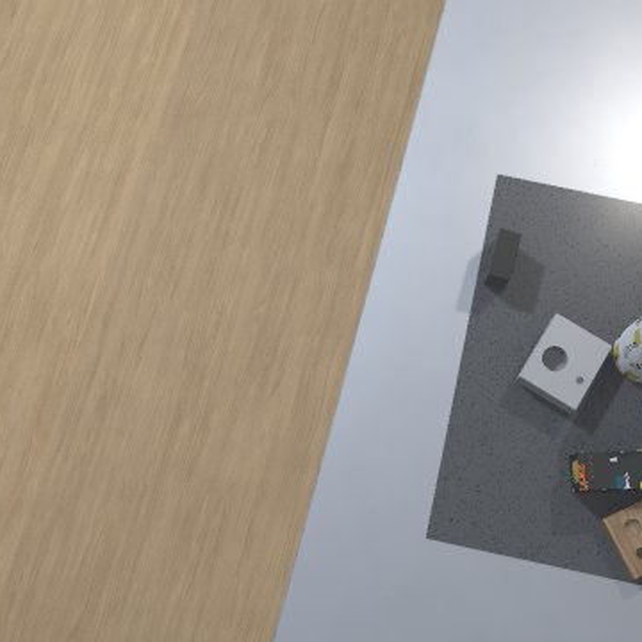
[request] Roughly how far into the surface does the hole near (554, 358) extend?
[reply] 20 mm
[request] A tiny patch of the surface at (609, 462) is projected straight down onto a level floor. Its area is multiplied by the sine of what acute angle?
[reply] 90°
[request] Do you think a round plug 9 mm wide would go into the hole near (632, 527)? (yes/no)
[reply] yes
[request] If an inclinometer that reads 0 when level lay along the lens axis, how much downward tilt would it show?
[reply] 77°
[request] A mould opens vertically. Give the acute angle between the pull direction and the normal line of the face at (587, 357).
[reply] 0°
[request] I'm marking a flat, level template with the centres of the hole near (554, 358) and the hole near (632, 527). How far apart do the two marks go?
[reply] 199 mm
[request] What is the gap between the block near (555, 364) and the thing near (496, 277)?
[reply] 64 mm
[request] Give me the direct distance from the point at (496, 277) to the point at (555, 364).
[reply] 119 mm
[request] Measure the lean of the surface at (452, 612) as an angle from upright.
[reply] 90°
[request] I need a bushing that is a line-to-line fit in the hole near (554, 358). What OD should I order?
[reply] 29 mm
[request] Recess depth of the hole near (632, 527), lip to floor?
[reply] 6 mm
